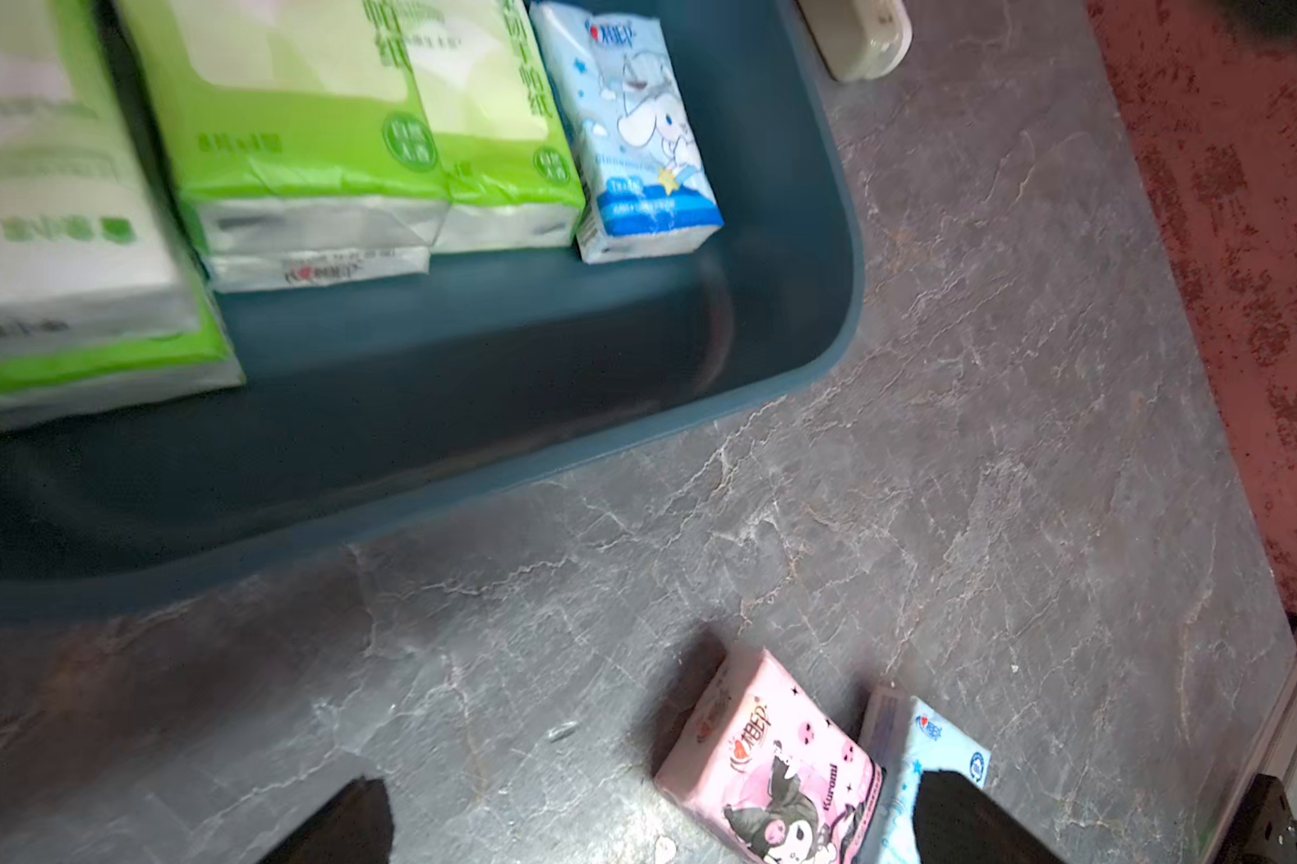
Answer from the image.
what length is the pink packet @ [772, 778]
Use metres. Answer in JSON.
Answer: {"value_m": 0.073}
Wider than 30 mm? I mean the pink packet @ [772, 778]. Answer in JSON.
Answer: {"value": true}
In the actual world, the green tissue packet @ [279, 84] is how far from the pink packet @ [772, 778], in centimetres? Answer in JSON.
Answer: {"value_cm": 21.2}
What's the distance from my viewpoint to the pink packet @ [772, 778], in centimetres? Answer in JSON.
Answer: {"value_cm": 18.2}
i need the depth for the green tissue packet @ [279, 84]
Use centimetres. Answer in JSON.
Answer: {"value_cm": 11.1}
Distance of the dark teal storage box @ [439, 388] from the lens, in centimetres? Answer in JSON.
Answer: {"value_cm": 17.3}
